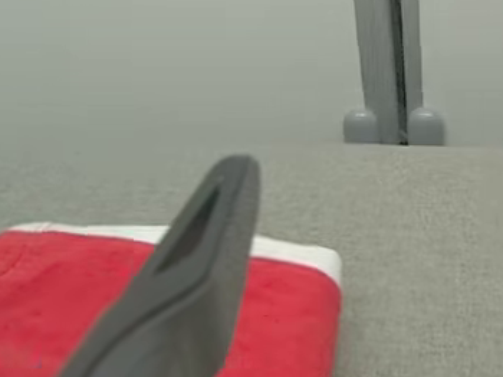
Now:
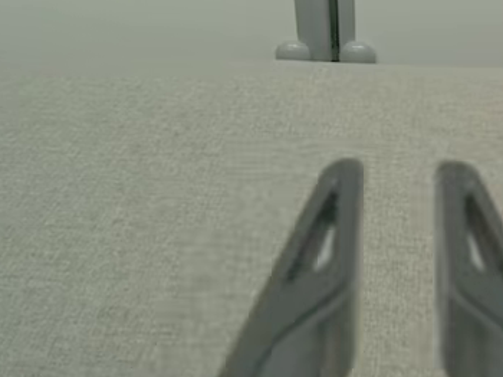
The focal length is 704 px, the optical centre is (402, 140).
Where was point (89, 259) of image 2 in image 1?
out of view
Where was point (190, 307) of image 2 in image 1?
out of view
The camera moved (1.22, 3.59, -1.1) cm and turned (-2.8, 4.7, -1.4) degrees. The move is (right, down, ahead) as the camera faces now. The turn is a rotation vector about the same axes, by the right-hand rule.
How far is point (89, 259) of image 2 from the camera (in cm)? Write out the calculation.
Match in image 1: out of view, so can't triangulate
Estimated depth ≈ 28.9 cm
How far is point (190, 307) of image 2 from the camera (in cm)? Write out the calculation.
Match in image 1: out of view, so can't triangulate
Estimated depth ≈ 26.7 cm
